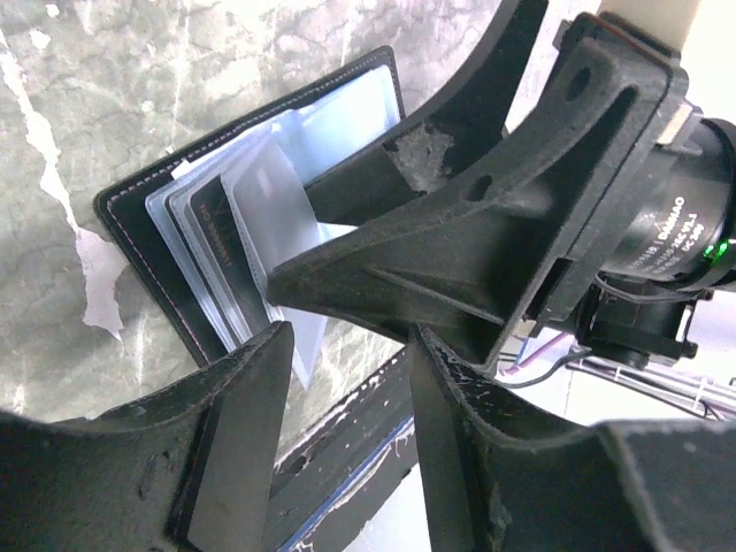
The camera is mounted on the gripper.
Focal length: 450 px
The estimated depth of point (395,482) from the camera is 34.0 cm.
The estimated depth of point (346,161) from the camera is 19.6 cm.
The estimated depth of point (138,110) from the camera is 14.3 cm.
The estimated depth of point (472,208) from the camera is 12.0 cm.
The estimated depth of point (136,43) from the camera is 13.8 cm.
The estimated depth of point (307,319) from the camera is 20.5 cm.
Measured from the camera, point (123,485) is 4.7 cm away.
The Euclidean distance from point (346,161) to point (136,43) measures 8.8 cm.
